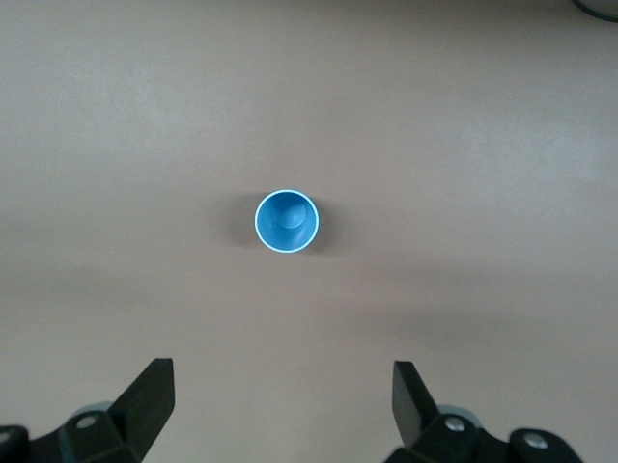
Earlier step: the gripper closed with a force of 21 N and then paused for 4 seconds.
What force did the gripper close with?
The gripper closed with a force of 21 N.
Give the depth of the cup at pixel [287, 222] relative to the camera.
around 56.3 centimetres
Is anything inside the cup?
No, the cup looks empty.
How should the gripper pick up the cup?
Grip it gently by opposite sides.
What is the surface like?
A plain, smooth, greyish-beige surface.
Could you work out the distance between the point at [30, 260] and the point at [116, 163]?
around 20.6 centimetres
